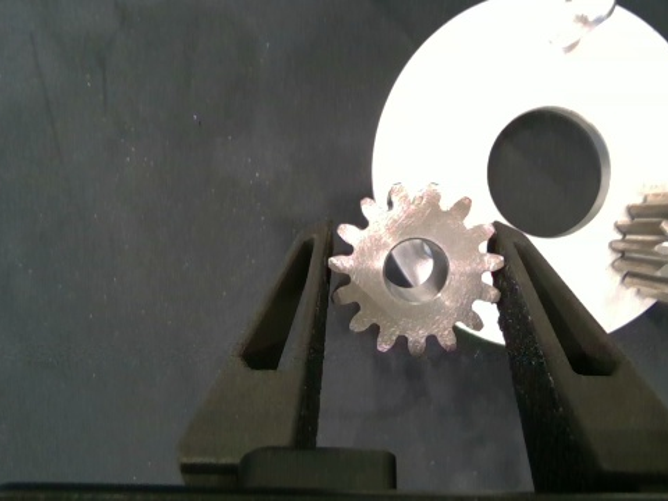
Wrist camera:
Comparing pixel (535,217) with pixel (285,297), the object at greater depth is pixel (535,217).
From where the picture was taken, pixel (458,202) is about 4 in away.
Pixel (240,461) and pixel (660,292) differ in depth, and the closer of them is pixel (240,461).
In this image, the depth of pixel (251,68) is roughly 7 in.
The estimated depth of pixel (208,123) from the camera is 7 in.
